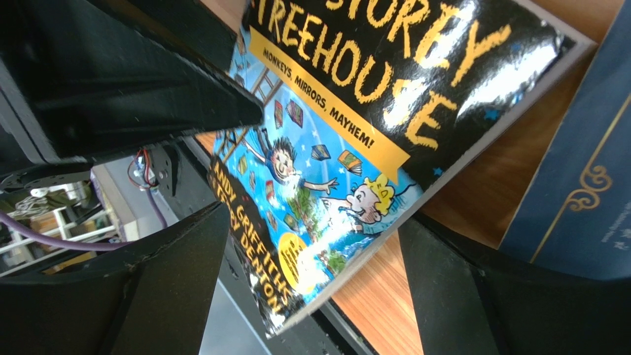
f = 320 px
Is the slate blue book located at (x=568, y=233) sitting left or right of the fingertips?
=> Right
